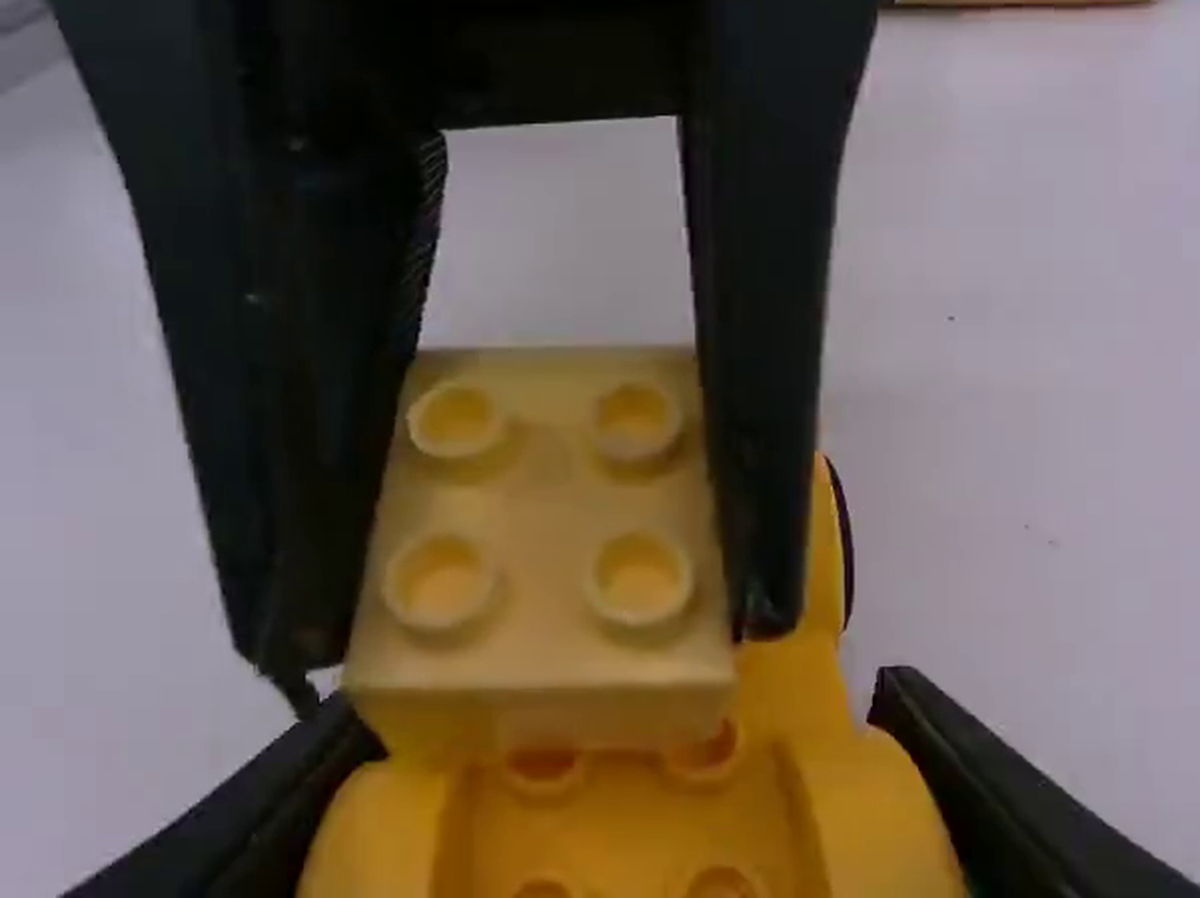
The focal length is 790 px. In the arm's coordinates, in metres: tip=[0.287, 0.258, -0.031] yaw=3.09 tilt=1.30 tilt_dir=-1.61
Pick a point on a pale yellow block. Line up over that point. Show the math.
Pale yellow block: pixel (550, 489)
Spot straight below the gripper: (647, 715)
Error right in the image ≈ -0.008 m
Error up in the image ≈ 0.003 m
Image right, in the arm's axes = (cos(yaw), sin(yaw)) = (cos(3.09), sin(3.09)) = (-0.999, 0.052)
Image up, in the arm's axes = (-sin(yaw), cos(yaw)) = (-0.052, -0.999)
Move = error right · image right + error up · image up = -0.008 · (-0.999, 0.052) + 0.003 · (-0.052, -0.999) = (0.008, -0.003) m
New position = tip + move = (0.287, 0.258) + (0.008, -0.003) = (0.295, 0.255) m
Length of the move = √(0.008² + (-0.003)²) = 0.009 m
Already lined up (within 0.02 m)? 0.009 < 0.02, so yes
